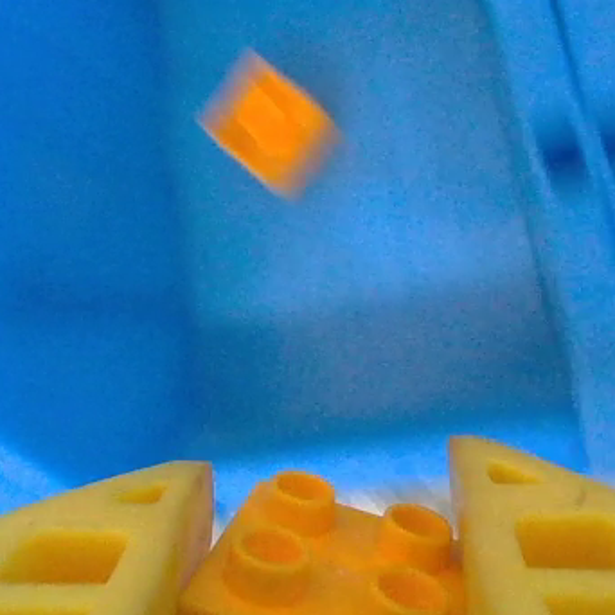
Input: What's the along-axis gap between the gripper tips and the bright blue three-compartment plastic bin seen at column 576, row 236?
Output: 36 millimeters
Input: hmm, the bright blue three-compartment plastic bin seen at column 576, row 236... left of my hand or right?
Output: right
